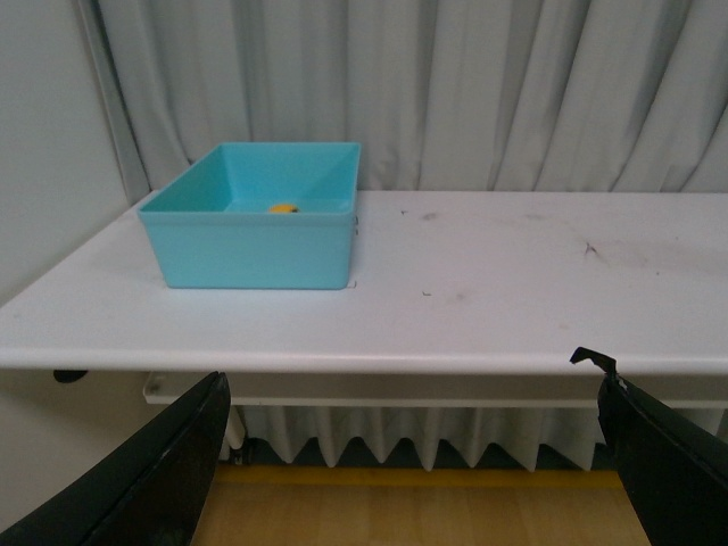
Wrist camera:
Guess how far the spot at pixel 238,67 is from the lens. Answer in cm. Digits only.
68.4
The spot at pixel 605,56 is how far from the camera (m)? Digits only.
0.667
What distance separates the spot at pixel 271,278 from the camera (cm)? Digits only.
54.0
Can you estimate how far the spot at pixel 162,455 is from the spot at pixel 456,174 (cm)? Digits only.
74.0
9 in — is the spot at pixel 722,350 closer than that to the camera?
no
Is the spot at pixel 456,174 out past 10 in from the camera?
yes
